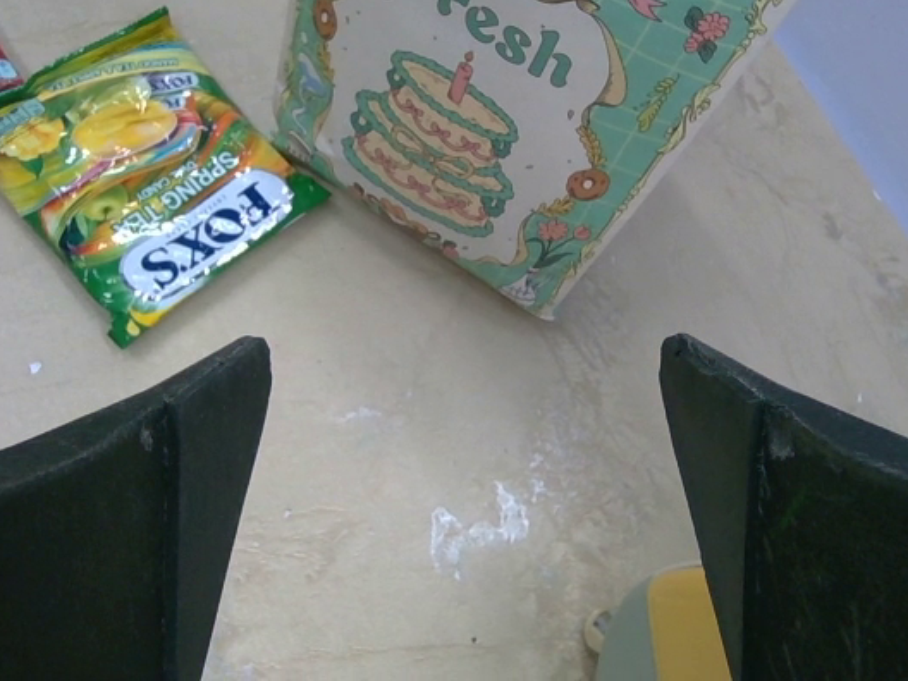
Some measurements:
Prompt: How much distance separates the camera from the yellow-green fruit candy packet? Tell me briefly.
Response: That's 0.356 m.

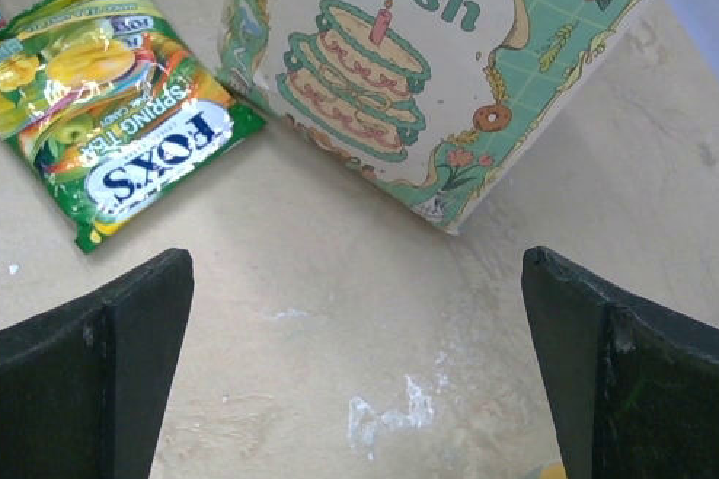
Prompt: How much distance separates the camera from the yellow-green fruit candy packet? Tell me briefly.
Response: That's 0.352 m.

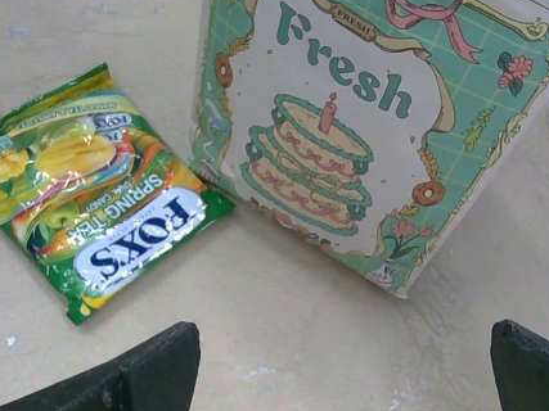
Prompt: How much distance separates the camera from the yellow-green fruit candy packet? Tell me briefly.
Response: That's 0.348 m.

